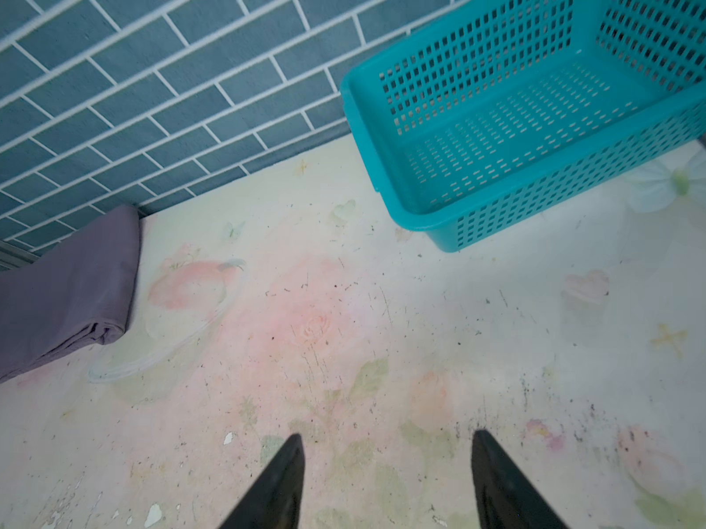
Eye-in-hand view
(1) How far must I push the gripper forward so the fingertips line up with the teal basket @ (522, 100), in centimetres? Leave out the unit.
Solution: 39.3
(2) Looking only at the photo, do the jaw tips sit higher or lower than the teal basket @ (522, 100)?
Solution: lower
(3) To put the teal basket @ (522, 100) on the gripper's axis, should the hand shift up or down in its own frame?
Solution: up
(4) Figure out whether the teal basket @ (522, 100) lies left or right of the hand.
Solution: right
